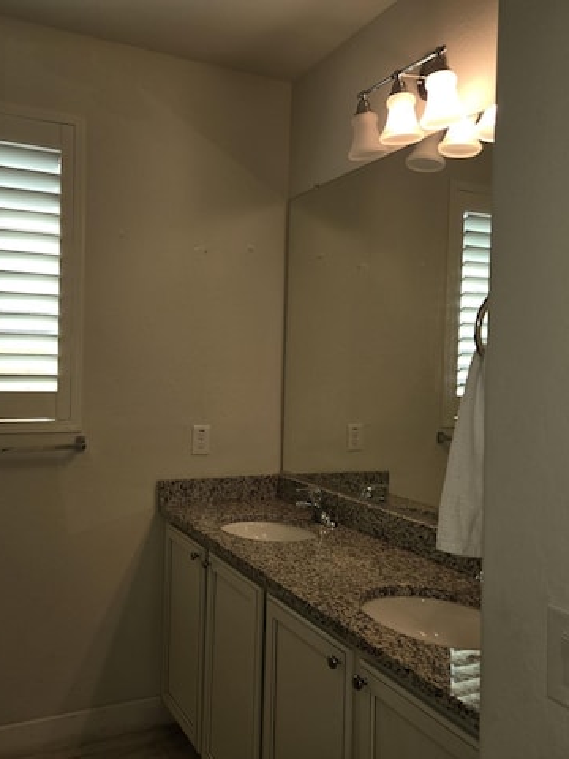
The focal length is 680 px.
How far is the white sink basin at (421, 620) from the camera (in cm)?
163.4
